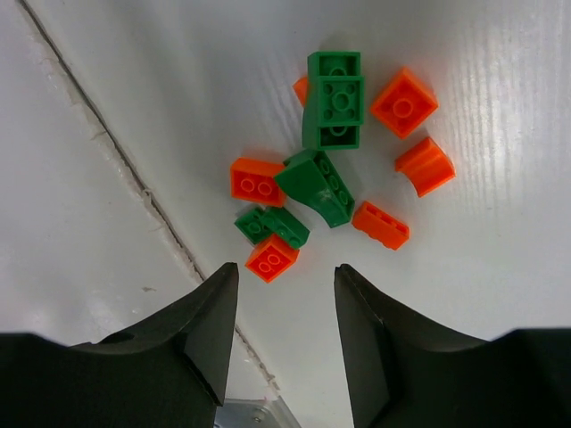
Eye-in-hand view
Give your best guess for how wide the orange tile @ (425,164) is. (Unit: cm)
1.6 centimeters
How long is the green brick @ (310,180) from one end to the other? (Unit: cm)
3.4 centimeters
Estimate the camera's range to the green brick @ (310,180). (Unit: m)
0.137 meters
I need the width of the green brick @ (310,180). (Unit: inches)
0.8 inches
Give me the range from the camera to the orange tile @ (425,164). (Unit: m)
0.131 meters
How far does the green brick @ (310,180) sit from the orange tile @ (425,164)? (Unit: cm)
4.4 centimeters
